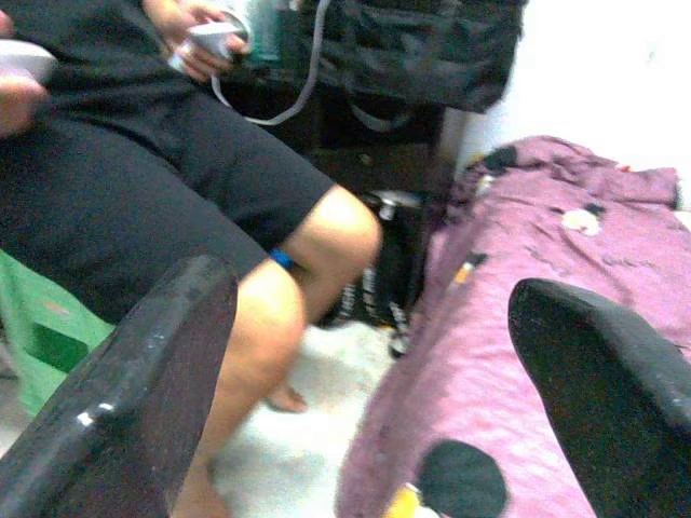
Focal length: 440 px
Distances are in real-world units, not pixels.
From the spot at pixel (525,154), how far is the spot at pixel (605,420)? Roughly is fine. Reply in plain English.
The actual distance between the spot at pixel (525,154) and the spot at pixel (605,420) is close to 125 cm.
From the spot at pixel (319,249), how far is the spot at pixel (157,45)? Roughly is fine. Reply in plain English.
The actual distance between the spot at pixel (319,249) and the spot at pixel (157,45) is close to 38 cm.
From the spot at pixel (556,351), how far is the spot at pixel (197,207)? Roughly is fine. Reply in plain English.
The actual distance between the spot at pixel (556,351) and the spot at pixel (197,207) is close to 49 cm.
